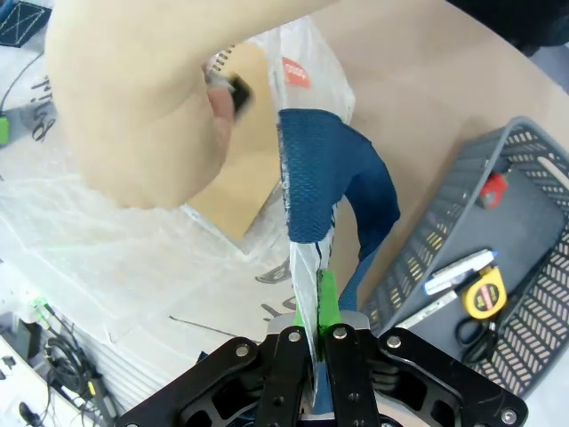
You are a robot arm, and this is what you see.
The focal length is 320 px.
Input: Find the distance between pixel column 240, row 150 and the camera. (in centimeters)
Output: 38.5 cm
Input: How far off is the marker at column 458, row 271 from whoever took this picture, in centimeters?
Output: 35.6 cm
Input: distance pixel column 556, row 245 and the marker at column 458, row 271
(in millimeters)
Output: 169 mm
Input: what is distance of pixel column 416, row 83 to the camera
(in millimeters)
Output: 338 mm
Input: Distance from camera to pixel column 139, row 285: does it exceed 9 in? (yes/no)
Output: Yes
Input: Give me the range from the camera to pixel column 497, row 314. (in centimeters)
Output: 36.2 cm
